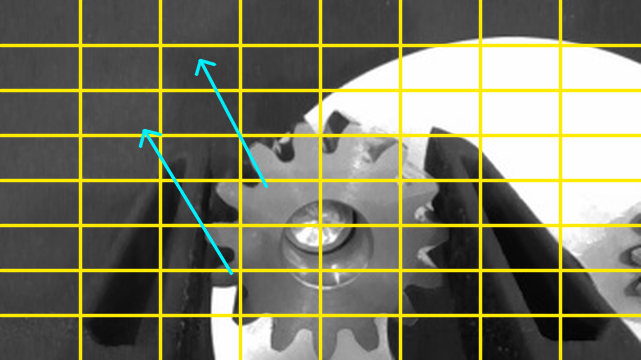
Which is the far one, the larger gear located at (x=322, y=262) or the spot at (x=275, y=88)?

the spot at (x=275, y=88)

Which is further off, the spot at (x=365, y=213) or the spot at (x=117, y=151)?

the spot at (x=117, y=151)

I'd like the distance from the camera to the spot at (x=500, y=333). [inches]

around 3.4 inches

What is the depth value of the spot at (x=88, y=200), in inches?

around 6.3 inches

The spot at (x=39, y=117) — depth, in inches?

around 6.2 inches

